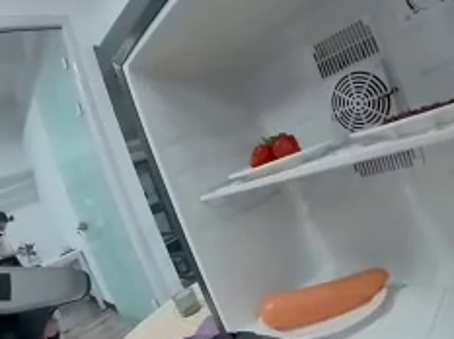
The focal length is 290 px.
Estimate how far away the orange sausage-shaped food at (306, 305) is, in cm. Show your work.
Real size ≈ 16.2 cm
Edge pixels: (261, 317), (384, 285)
Size in the image = √((384 − 261)² + (317 − 285)²) = 127 px
Distance from the camera = focal length × real size ÷ size in the image = 290 × 16.2 ÷ 127 = 37.0 cm
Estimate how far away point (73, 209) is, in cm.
225.7
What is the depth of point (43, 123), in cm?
214.5
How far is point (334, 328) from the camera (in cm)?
32.1
